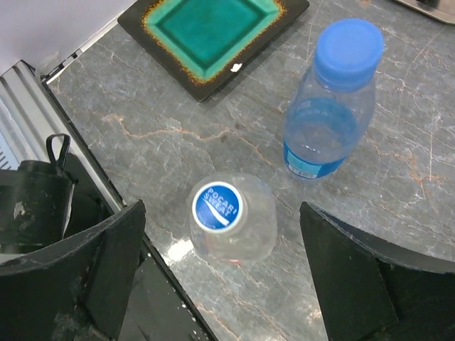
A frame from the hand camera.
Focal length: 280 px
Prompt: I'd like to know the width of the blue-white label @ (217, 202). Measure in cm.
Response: around 2.5 cm

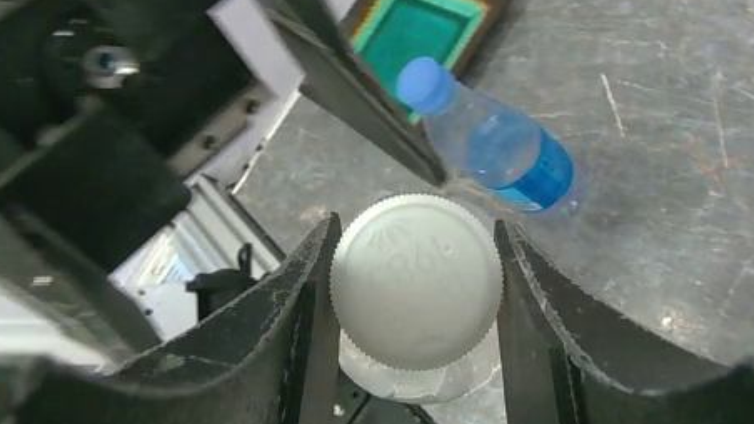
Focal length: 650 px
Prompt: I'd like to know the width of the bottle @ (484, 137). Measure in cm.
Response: around 5.7 cm

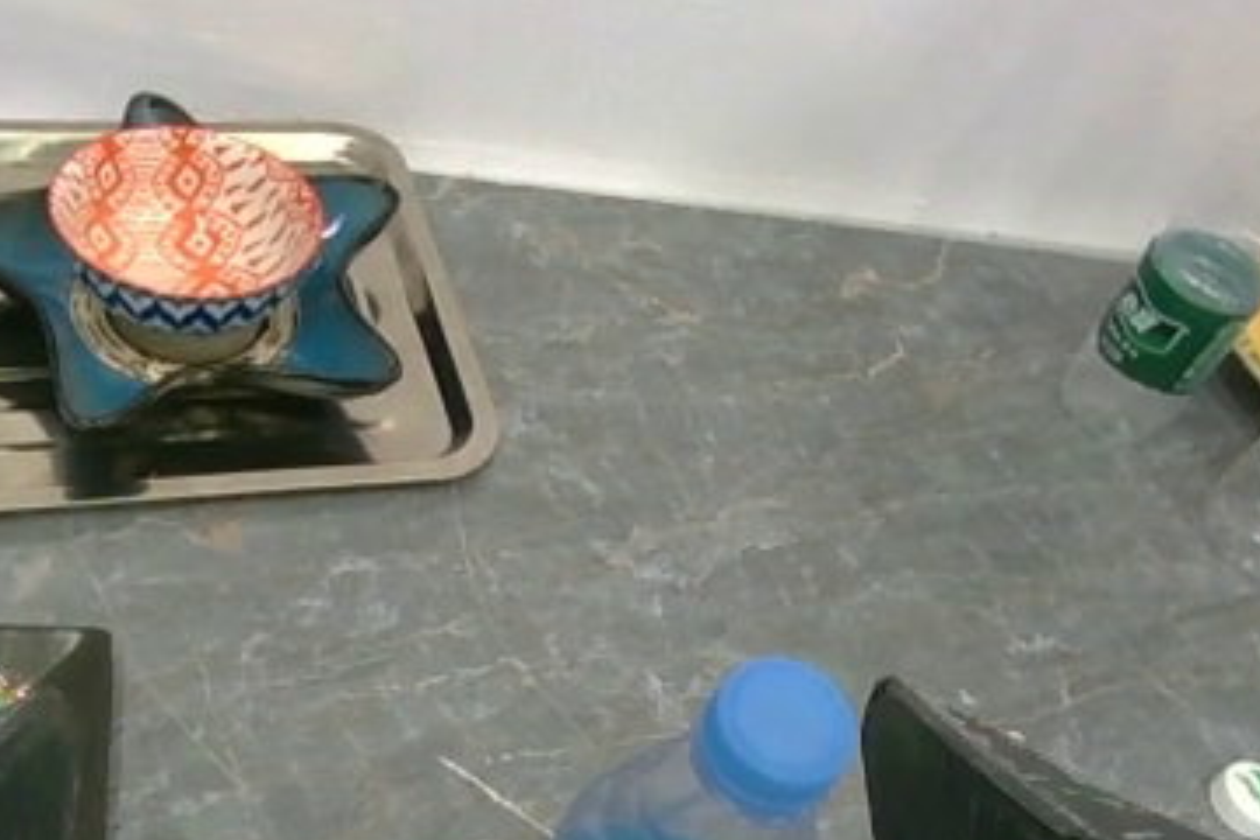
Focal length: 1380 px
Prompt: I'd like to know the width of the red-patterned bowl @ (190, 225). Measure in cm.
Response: around 11.5 cm

